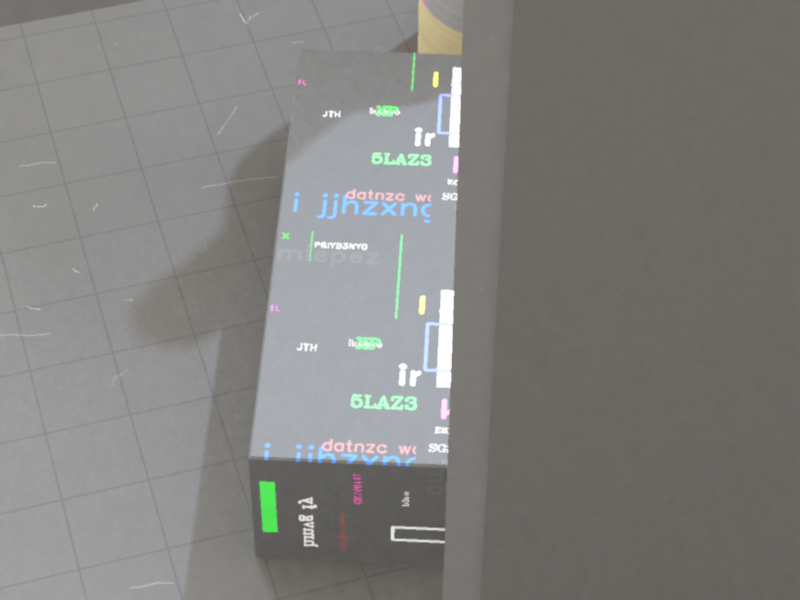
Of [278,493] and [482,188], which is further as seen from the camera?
[278,493]

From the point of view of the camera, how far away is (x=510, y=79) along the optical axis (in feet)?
1.326

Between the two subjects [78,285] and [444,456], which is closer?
[444,456]

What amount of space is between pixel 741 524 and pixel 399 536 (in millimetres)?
315

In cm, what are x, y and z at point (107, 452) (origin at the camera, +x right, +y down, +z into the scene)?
(-11.3, 5.9, 84.9)

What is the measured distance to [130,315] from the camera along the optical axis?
0.897 m

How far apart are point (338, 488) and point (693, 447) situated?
0.317 m

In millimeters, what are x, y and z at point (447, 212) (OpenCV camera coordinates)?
(18, -34, 853)

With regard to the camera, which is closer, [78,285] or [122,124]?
[78,285]

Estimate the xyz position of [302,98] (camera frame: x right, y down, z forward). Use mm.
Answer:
(-40, -82, 896)

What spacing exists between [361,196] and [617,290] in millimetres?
421

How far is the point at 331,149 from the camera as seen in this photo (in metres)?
0.876

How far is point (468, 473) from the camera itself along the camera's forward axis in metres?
0.493

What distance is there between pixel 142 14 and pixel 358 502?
332 millimetres

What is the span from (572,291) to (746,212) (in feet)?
0.135

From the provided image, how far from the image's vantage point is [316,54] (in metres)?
0.915

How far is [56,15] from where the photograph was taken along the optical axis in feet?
4.548

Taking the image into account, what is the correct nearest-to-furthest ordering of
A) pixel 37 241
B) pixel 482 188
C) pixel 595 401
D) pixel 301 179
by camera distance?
1. pixel 482 188
2. pixel 595 401
3. pixel 301 179
4. pixel 37 241

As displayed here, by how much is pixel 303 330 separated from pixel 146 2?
279 mm

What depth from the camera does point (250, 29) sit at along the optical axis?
1.018 metres

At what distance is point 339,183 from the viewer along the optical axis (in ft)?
2.832

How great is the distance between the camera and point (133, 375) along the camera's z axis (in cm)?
87.5

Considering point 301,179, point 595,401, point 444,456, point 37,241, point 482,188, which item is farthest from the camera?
point 37,241
